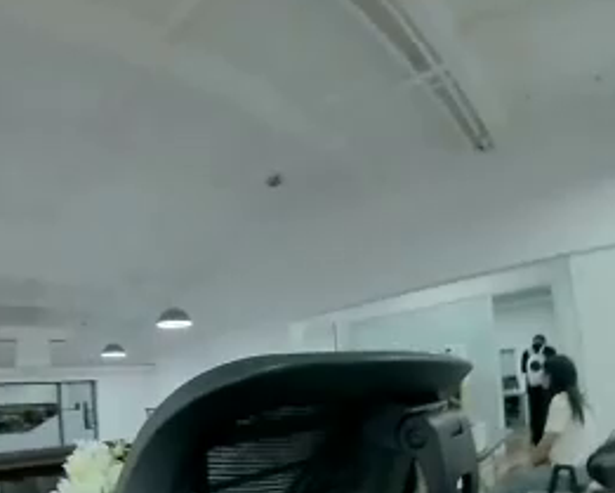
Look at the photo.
Input: Now determine: the chair located at x=309, y=463 or pixel x=451, y=116, which is farther from the camera?
A: pixel x=451, y=116
B: the chair located at x=309, y=463
Output: A
Input: Which is the more faraway one, pixel x=342, y=123 or pixel x=86, y=130?
A: pixel x=342, y=123
B: pixel x=86, y=130
Output: A
Input: Along the viewing direction, how far away is pixel x=472, y=102?
A: 158 cm
B: 300 cm
Output: B
